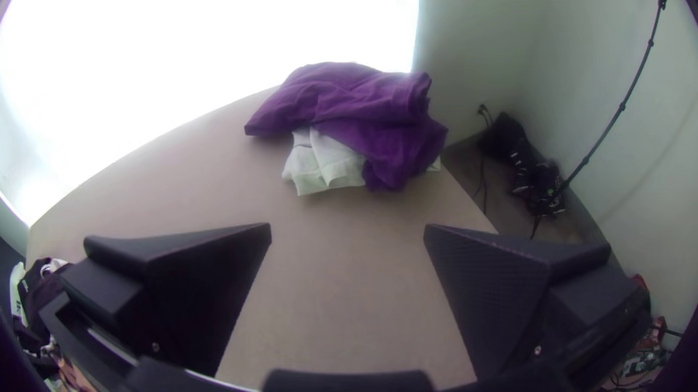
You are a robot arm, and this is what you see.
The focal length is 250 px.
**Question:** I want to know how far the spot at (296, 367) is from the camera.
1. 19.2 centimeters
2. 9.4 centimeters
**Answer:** 1

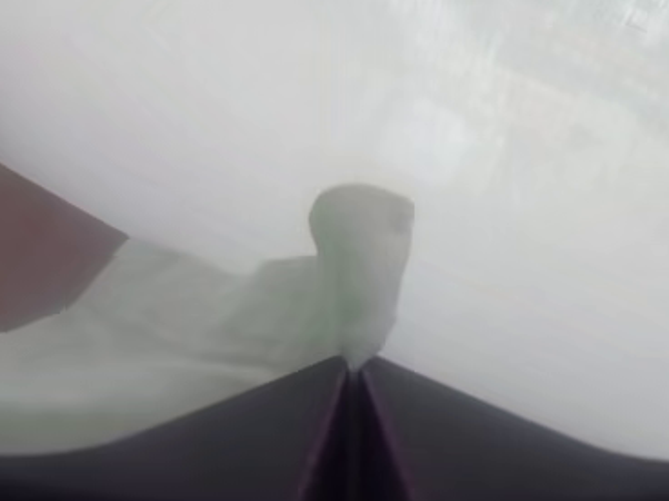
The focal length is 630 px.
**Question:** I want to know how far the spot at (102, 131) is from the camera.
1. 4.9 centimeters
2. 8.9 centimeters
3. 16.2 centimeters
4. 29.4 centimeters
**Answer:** 4

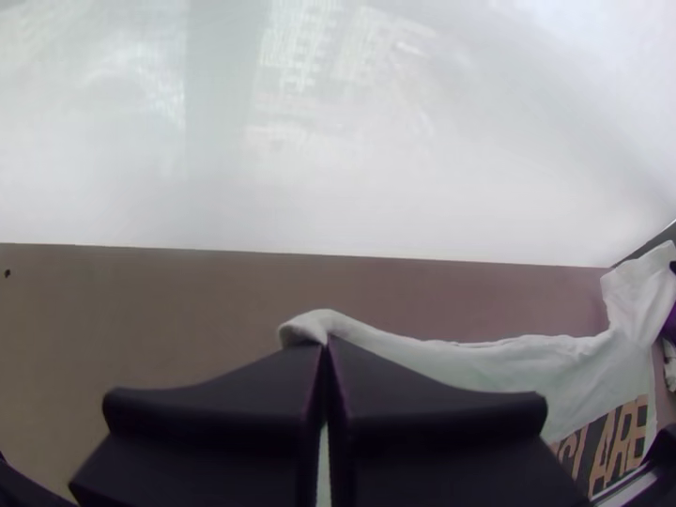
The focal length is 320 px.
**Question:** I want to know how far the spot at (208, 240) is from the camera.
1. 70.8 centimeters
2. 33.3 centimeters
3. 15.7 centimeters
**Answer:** 2

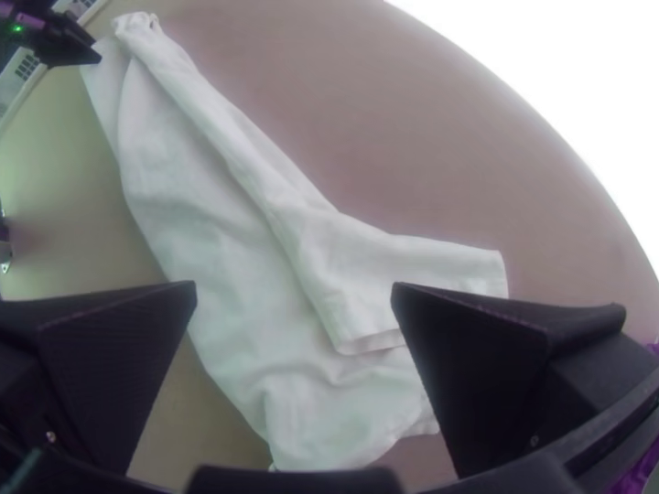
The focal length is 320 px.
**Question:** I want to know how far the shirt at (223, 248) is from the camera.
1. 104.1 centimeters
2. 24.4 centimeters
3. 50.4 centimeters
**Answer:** 2

